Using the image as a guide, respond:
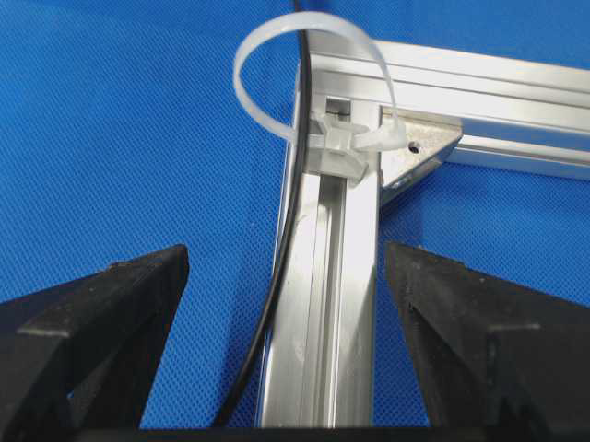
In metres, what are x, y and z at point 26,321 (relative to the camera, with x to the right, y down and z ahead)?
(-0.043, 0.015, 0.097)

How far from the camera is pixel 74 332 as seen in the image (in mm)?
93

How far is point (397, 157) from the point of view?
0.193m

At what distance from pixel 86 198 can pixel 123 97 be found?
1.73 inches

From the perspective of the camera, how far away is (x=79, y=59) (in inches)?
8.96

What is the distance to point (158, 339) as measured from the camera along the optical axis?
0.441ft

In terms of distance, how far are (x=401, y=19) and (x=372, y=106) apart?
0.078 meters

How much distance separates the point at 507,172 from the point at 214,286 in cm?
11.7

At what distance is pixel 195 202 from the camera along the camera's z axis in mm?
206

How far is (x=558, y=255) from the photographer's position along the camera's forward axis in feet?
0.690

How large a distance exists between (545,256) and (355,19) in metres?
0.123

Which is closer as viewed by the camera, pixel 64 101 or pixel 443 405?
pixel 443 405

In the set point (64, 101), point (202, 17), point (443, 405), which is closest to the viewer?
point (443, 405)

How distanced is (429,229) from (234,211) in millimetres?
68

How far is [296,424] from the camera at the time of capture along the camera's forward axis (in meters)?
0.155

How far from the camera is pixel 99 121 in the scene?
216mm

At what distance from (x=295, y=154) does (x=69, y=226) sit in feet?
0.259

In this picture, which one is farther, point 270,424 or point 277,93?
point 277,93

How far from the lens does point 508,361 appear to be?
0.086m

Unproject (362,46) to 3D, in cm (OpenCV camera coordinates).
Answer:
(1.7, -4.4, 14.3)

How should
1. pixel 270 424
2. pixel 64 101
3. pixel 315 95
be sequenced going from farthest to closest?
pixel 64 101 > pixel 315 95 > pixel 270 424

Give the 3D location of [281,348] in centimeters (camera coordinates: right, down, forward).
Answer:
(-0.3, 3.2, 16.3)

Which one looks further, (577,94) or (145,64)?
(145,64)
